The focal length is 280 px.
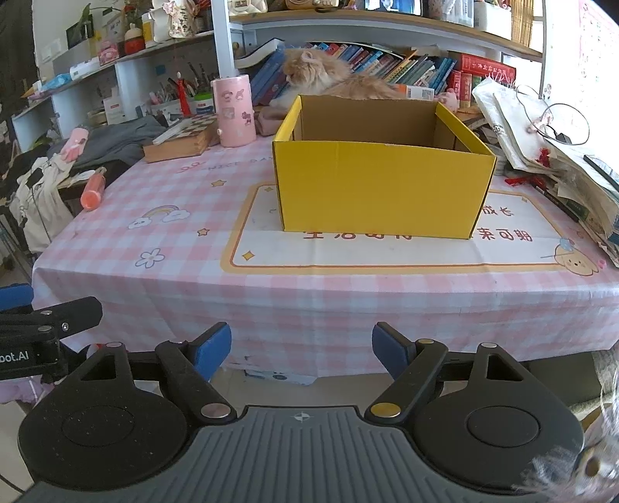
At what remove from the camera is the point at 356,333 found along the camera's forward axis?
0.306m

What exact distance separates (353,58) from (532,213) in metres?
0.607

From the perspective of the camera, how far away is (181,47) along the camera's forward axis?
0.813 m

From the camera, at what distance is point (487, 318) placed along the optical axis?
0.906 feet

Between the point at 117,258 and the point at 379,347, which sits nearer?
the point at 379,347

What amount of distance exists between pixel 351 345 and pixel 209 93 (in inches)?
32.36

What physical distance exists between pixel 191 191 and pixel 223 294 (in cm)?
23.9

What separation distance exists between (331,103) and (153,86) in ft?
2.866

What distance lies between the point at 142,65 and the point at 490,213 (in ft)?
3.811

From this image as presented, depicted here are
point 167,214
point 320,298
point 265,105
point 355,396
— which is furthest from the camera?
point 355,396

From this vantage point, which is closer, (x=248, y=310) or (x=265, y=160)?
(x=248, y=310)

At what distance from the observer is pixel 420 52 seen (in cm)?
63.8

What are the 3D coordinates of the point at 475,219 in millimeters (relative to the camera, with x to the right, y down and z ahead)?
(209, -46, 296)

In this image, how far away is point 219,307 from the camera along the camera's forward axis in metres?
0.306

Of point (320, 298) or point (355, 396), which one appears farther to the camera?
point (355, 396)

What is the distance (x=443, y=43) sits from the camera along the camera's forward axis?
66.2 cm

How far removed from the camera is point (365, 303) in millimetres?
277

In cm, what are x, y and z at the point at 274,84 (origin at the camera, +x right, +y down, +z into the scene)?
(-7.0, -49.8, 72.5)

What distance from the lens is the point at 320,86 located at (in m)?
0.588

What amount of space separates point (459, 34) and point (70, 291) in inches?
42.72

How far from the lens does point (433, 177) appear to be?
267 millimetres

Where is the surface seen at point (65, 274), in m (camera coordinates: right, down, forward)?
(-0.342, 0.025, 0.321)

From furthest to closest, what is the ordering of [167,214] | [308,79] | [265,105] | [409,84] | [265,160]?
[265,105] > [409,84] > [308,79] > [265,160] > [167,214]
